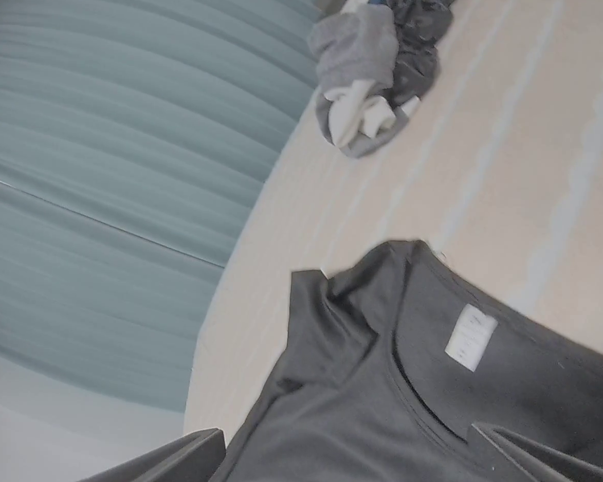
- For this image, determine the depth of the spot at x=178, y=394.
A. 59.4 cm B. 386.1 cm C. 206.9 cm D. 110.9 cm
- C
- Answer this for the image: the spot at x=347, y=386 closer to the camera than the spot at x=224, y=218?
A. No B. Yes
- B
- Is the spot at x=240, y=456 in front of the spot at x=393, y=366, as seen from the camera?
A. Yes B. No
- B
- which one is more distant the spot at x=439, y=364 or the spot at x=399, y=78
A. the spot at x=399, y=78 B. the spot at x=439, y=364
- A
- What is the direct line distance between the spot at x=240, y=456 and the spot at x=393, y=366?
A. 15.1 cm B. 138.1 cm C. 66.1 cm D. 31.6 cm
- D
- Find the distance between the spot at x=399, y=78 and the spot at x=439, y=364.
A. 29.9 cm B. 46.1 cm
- A
